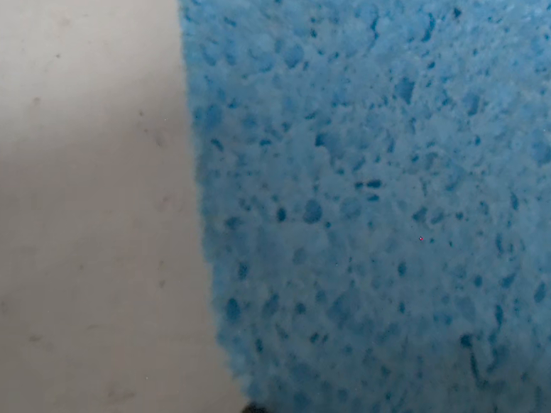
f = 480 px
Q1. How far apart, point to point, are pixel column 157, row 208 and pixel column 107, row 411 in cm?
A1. 4.0 centimetres

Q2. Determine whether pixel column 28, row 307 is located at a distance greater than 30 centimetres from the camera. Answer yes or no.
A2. no

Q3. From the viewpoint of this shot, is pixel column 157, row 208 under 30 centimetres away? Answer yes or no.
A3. yes

